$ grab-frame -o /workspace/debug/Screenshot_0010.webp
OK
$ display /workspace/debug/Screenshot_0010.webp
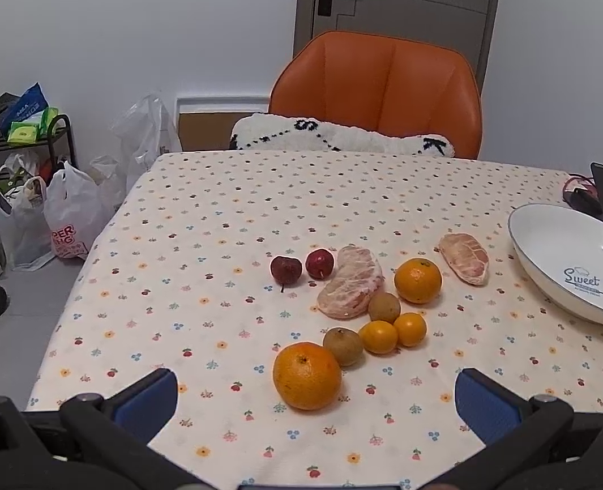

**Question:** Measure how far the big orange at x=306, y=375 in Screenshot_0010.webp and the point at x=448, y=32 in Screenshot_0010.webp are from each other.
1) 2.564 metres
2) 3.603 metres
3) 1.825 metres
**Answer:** 3

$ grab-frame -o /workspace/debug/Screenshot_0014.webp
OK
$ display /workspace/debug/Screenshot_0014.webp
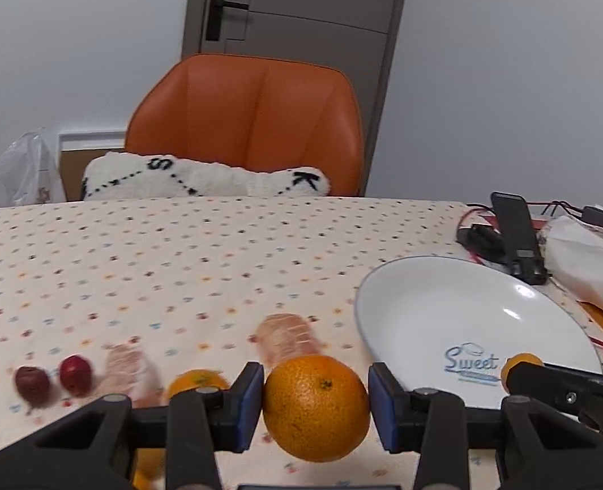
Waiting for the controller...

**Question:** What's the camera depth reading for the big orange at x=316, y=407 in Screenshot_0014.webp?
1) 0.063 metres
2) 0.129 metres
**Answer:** 2

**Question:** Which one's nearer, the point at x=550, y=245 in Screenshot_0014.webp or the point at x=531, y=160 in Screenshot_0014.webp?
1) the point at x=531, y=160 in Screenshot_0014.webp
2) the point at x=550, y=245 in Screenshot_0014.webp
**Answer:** 2

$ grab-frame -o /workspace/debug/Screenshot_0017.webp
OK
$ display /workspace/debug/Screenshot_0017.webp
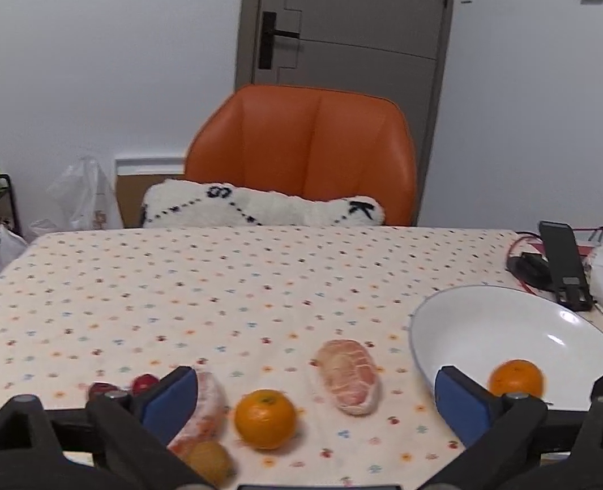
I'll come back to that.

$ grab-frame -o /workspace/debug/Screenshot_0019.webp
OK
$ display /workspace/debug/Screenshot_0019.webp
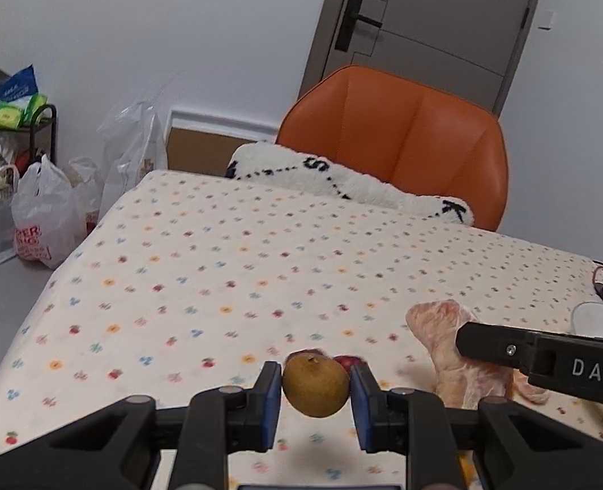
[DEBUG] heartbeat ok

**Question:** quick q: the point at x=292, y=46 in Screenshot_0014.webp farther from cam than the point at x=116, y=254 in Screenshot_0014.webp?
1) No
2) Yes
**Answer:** 2

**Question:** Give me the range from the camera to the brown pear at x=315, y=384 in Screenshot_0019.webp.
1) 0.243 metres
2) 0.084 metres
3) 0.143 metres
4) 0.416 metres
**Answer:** 3

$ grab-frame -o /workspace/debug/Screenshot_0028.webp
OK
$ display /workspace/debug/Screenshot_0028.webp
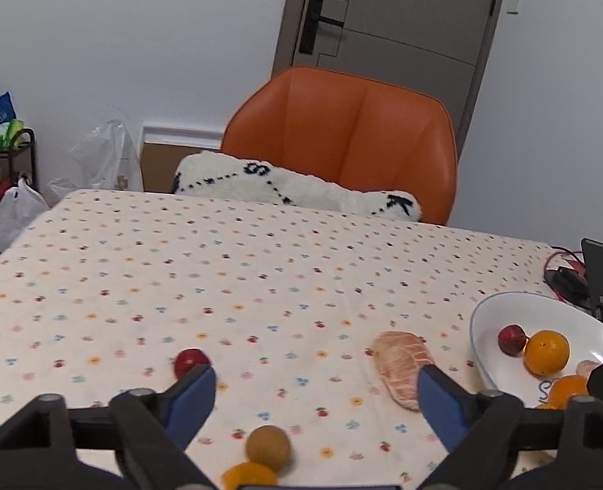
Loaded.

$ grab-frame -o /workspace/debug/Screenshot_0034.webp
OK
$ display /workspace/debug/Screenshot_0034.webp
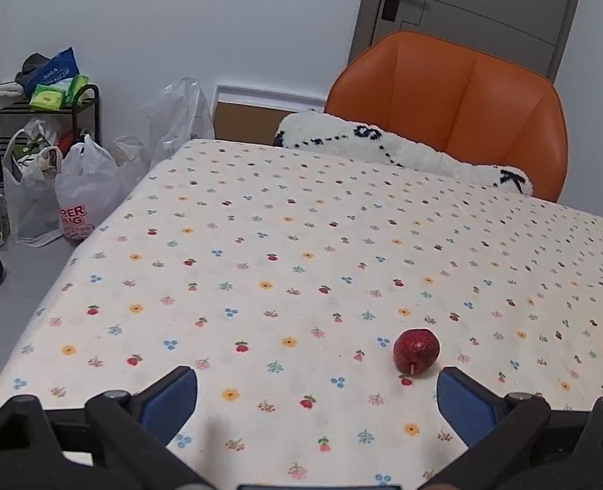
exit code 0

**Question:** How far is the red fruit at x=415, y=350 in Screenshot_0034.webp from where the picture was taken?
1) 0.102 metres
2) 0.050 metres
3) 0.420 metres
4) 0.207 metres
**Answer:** 4

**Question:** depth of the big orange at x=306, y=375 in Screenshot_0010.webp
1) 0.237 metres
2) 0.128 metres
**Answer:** 1

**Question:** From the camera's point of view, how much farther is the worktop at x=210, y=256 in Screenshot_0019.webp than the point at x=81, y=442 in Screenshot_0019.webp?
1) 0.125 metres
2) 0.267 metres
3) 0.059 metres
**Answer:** 2

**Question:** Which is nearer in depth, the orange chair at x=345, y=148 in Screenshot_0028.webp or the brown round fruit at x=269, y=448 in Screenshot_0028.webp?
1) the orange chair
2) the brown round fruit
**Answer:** 2

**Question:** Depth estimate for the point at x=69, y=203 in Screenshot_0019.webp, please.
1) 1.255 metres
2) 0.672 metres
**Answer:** 1

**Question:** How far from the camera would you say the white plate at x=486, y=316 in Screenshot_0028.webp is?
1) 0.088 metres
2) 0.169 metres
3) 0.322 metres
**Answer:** 3

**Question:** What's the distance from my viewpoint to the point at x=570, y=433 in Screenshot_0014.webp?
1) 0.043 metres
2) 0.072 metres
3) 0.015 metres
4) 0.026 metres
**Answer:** 2

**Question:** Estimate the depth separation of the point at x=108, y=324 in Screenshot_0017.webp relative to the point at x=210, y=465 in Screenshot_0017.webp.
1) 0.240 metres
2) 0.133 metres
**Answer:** 2

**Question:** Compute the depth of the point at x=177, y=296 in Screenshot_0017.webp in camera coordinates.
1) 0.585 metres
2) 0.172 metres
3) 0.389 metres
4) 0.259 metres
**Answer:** 3

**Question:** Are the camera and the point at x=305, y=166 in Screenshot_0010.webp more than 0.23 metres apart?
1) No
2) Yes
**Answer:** 2

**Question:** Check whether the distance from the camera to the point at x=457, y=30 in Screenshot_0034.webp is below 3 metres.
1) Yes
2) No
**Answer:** 1

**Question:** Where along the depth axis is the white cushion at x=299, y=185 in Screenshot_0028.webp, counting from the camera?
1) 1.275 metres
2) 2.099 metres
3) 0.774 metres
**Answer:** 3

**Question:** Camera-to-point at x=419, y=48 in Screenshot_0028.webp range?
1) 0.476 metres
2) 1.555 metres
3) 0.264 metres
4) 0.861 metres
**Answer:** 2

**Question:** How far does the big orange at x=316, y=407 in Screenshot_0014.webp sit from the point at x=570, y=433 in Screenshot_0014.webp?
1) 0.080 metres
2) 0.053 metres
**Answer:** 1

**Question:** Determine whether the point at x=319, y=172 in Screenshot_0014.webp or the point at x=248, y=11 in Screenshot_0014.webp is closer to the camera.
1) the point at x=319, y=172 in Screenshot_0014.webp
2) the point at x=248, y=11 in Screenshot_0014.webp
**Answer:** 1

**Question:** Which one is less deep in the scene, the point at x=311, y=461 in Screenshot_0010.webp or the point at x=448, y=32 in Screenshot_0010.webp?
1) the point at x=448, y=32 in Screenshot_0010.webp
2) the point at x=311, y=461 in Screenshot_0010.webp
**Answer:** 2

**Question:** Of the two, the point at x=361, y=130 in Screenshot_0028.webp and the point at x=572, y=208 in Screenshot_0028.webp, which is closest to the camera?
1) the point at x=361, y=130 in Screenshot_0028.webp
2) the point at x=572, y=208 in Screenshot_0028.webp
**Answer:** 1

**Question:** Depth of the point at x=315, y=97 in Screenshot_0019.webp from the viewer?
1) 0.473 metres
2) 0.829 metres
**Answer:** 2

